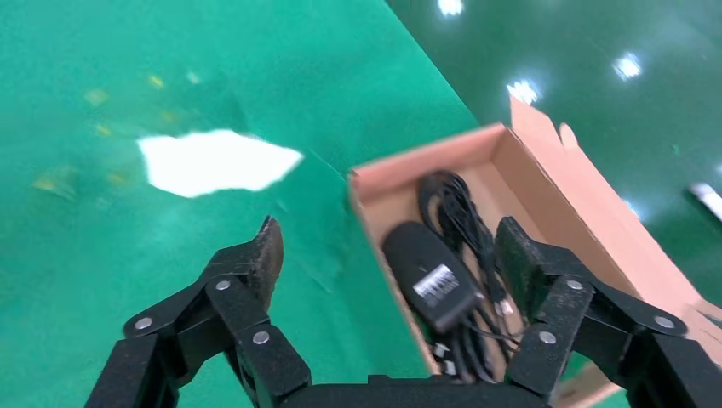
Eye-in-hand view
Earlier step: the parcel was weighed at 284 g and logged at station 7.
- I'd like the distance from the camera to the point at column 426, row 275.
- 282 mm.
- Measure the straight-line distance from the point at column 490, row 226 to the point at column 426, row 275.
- 128 mm.
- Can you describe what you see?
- Your black gripper is above an open cardboard box holding a black device with a white label and some black cables, next to a green sheet with a bright white patch on a shiny dark green floor.
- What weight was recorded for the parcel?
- 284 g
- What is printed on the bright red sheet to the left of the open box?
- The sheet to the left of the box is green, not red, and no print can be made out on it.
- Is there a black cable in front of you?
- Yes, there is.
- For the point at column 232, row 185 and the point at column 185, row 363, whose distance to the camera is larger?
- The point at column 232, row 185.
